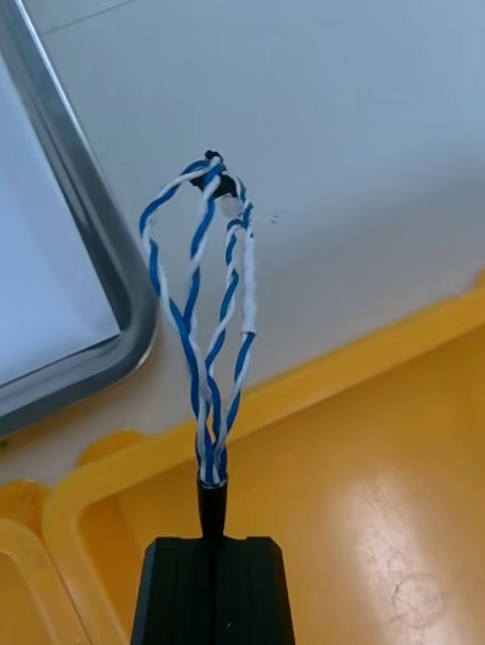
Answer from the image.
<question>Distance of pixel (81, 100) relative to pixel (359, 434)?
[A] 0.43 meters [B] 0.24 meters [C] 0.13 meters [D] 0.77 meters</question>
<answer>[B] 0.24 meters</answer>
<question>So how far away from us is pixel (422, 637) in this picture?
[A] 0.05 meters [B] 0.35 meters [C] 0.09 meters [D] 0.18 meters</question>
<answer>[B] 0.35 meters</answer>
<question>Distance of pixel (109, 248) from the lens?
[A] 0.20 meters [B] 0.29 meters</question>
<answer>[B] 0.29 meters</answer>
